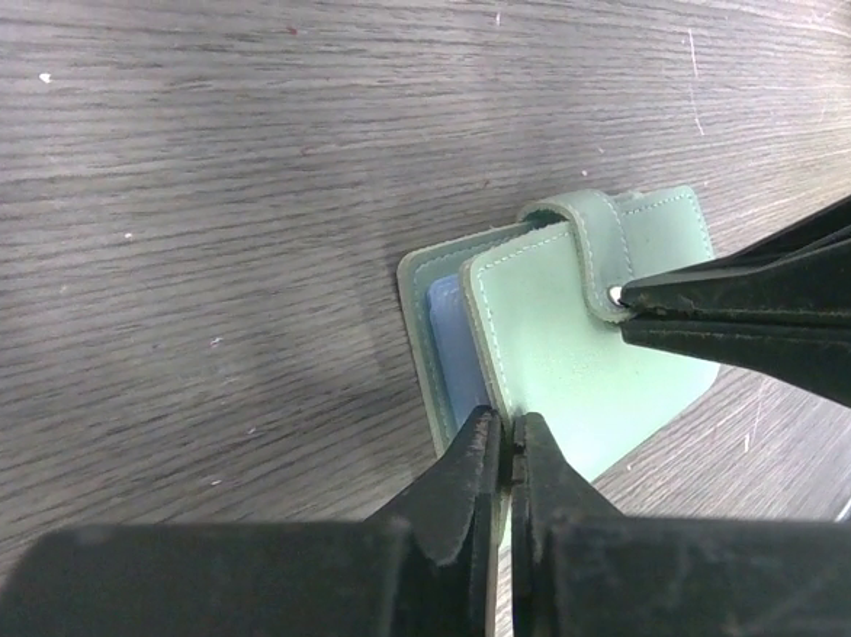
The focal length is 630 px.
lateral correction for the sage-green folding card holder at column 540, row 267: 9 millimeters right
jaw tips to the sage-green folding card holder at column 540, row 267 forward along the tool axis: 27 millimeters
